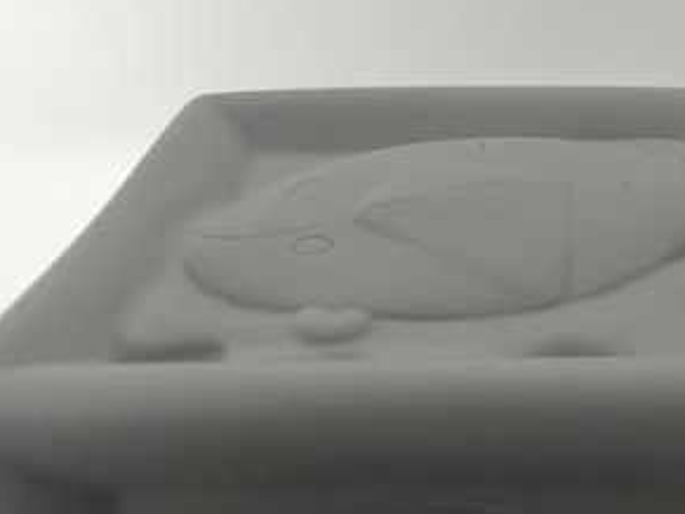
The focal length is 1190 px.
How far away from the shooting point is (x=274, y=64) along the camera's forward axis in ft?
0.738

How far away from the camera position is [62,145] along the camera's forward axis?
0.773ft

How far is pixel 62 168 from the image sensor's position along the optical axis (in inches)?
9.34

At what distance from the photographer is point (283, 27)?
0.730ft

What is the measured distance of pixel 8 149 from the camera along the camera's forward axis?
0.778ft

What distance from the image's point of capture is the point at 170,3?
0.733 feet
